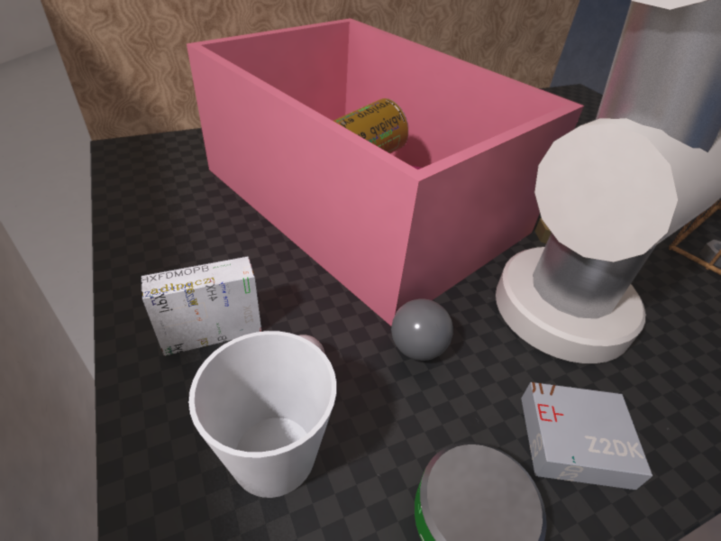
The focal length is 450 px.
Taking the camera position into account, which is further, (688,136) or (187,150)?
(187,150)

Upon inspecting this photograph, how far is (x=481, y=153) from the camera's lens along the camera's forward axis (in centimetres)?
38.0

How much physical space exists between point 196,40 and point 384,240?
0.576 metres

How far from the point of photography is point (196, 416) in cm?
26.7

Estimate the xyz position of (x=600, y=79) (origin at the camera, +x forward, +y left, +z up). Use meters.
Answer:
(2.010, -1.083, 0.859)

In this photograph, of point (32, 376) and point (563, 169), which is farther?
point (32, 376)

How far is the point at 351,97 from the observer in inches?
28.51

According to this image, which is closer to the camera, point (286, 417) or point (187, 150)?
point (286, 417)

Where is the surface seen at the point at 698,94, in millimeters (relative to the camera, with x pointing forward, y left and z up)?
(294, -223, 116)

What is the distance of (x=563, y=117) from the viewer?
0.455 metres

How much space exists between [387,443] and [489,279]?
0.237 meters

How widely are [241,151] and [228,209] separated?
81 mm

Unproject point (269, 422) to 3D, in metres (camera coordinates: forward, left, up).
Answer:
(0.363, 0.075, -0.124)

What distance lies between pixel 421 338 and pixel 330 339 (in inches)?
3.76

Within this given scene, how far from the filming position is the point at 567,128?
477 millimetres

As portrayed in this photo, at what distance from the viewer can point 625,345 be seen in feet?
1.392

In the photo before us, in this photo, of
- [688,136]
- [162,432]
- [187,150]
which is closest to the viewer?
[688,136]

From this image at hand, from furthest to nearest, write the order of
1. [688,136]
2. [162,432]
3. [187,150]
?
[187,150] → [162,432] → [688,136]

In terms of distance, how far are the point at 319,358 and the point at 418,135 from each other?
0.443 meters

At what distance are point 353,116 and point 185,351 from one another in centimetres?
31.8

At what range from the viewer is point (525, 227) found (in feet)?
1.843

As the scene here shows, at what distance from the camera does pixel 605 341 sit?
0.412m

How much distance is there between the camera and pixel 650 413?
398 mm
